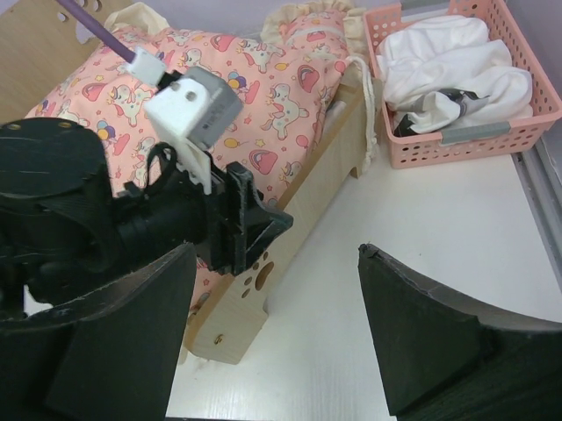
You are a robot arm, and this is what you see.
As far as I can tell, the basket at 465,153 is 19.2 inches from the camera.
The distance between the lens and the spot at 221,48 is 17.0 inches.
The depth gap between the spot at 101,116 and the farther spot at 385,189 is 3.0 inches.
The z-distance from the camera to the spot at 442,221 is 18.4 inches.
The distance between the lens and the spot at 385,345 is 4.5 inches.
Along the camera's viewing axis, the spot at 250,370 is 17.0 inches out.
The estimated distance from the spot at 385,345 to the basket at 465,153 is 18.0 inches.
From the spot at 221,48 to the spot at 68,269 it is 13.4 inches.
